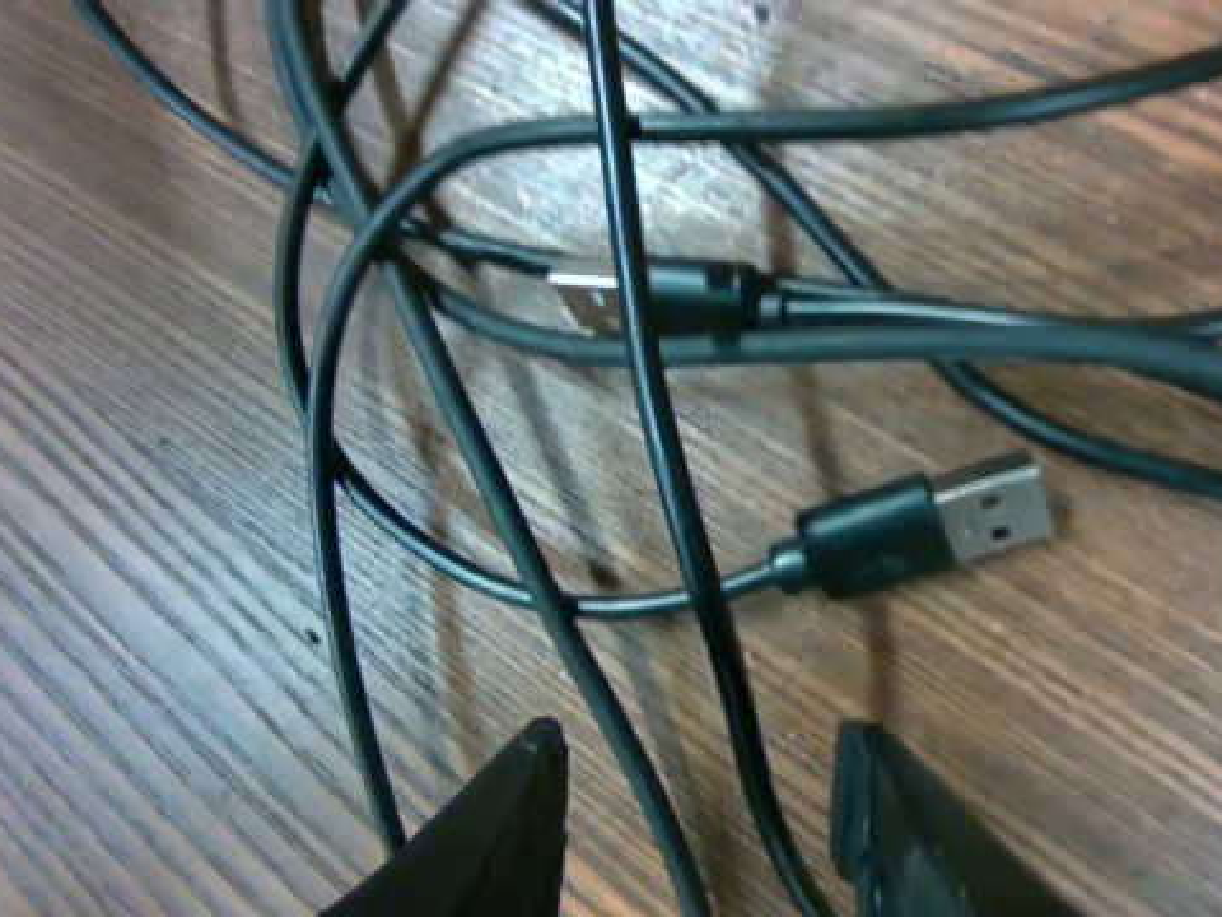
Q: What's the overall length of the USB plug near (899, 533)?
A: 3.4 centimeters.
